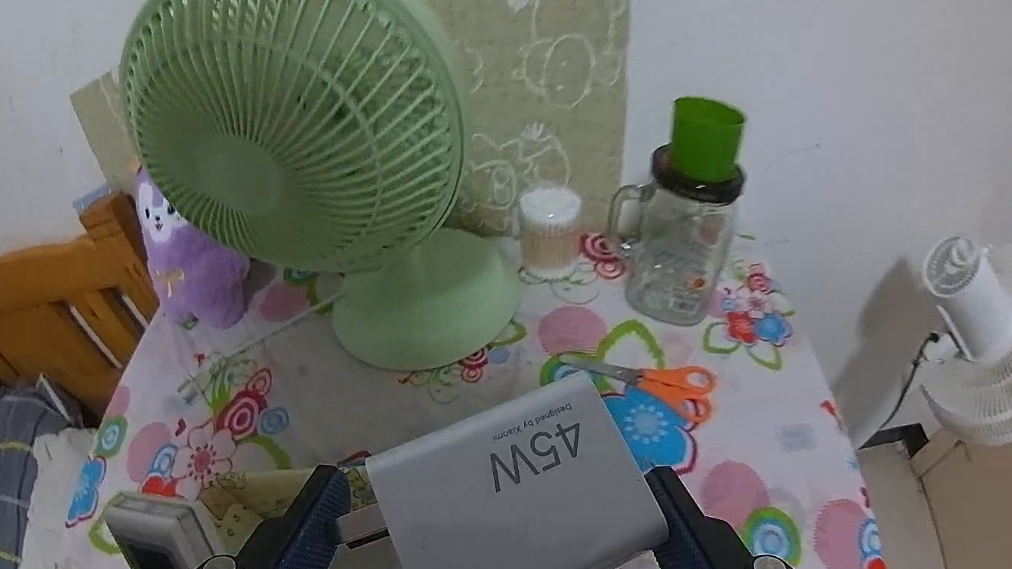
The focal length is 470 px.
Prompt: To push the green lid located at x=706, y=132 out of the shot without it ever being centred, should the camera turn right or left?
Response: Left.

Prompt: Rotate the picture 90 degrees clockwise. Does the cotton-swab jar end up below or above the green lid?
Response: Above.

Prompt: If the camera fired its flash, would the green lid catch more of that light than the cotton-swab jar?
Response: Yes.

